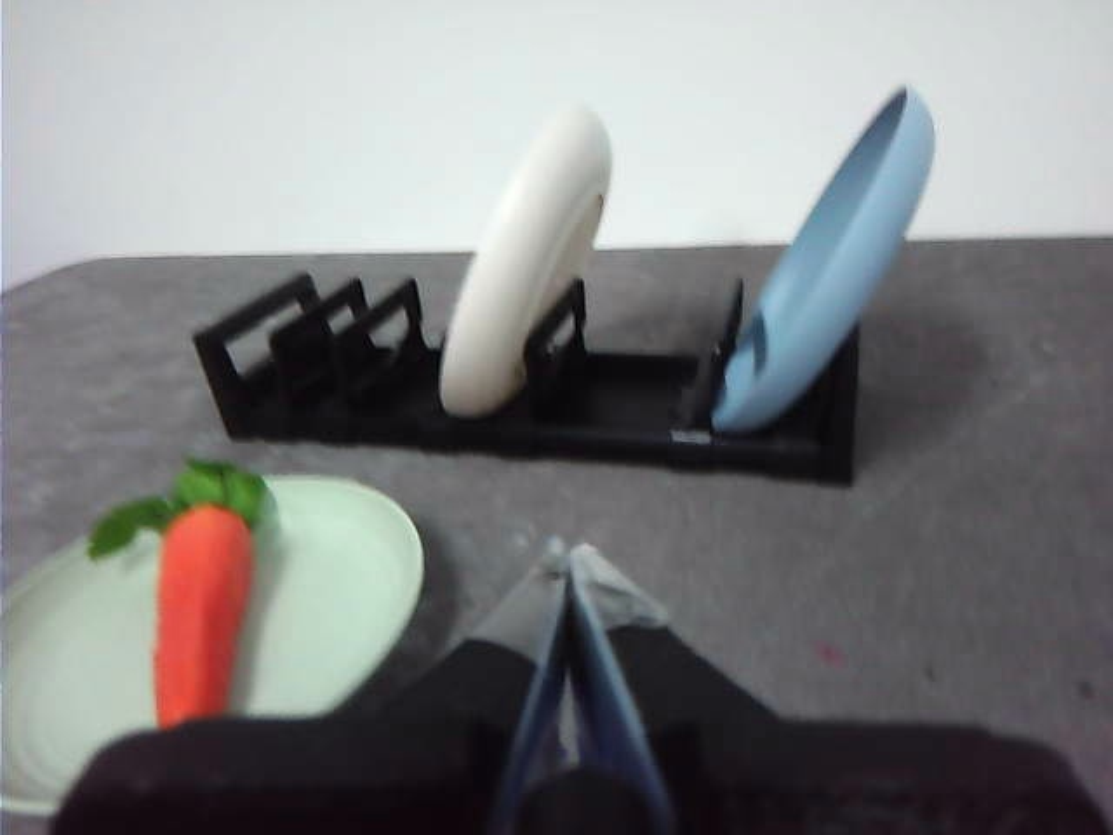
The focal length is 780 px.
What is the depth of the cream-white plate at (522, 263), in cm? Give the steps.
Real size ≈ 17.8 cm
Edges: (452, 412), (599, 118)
Size in the image = √((599 − 452)² + (412 − 118)²) = 329 px
Distance = focal length × real size ÷ size in the image = 780 × 17.8 ÷ 329 = 42.2 cm
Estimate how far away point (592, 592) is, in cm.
11.2
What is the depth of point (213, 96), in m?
0.84
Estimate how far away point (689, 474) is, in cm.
43.8
